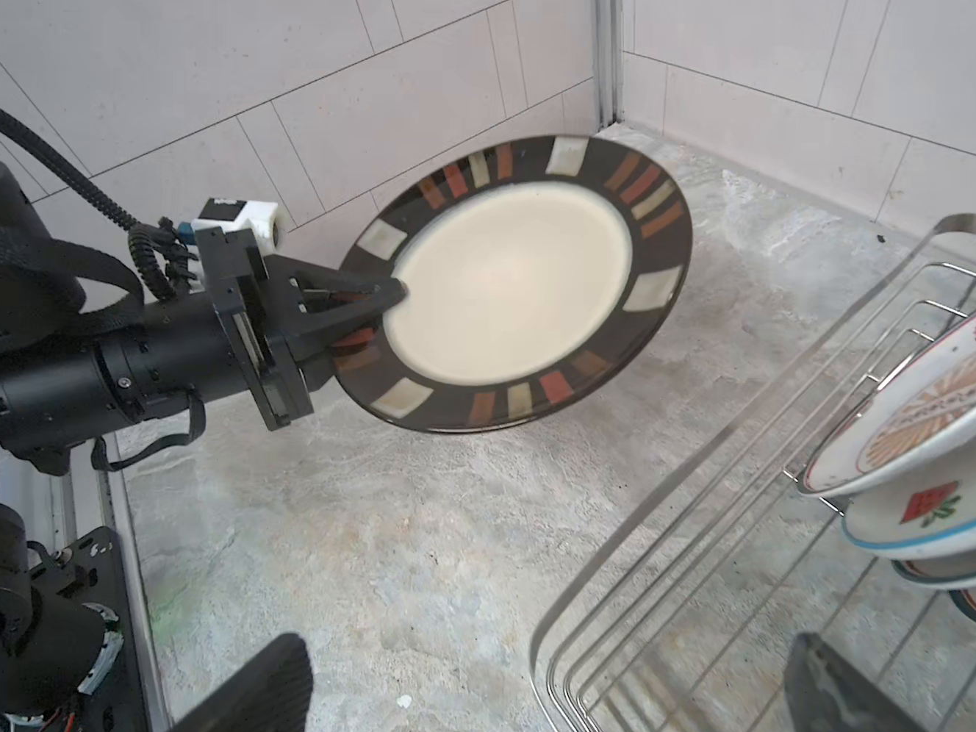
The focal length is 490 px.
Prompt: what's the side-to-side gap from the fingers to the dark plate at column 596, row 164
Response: right by 4.6 cm

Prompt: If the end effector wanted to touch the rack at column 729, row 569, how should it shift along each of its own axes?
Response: right by 13.3 cm, then down by 16.5 cm, then forward by 17.8 cm

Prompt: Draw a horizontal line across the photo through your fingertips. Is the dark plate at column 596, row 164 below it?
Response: no

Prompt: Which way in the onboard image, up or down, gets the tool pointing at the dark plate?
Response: up

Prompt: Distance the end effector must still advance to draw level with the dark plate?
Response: 29.2 cm

